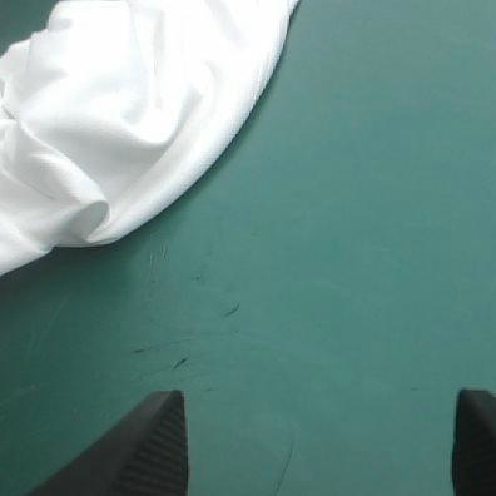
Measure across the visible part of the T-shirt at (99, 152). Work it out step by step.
Physical size: about 9.8 cm
Edges: (45, 26), (133, 231)
Size in the image = sqrt((133 - 45)^2 + (231 - 26)^2) = 223 px
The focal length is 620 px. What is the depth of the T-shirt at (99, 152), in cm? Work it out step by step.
Distance = focal length * physical size / size in the image = 620 * 9.8 / 223 = 27.2 cm
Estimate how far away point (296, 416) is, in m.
0.264
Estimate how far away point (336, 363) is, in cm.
27.6
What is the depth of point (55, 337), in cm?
26.9
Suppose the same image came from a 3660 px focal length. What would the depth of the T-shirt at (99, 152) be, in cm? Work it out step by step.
Distance = focal length * physical size / size in the image = 3660 * 9.8 / 223 = 160.8 cm
